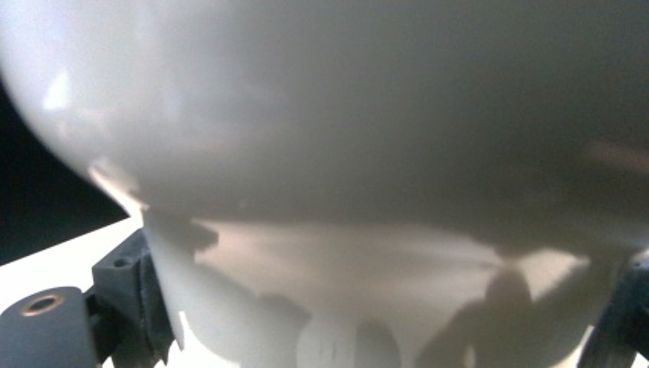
Prompt: Estimate the camera's range to the spot at column 17, row 273.
(A) 675 mm
(B) 458 mm
(C) 994 mm
(D) 311 mm
Response: D

Prompt: quick q: the spot at column 75, row 266 under 170 mm from the cam?
(A) Yes
(B) No
Response: B

Prompt: Report the point-to-point distance between the spot at column 75, row 266 and the spot at column 17, row 273.
(A) 149 mm
(B) 84 mm
(C) 48 mm
(D) 27 mm
Response: C

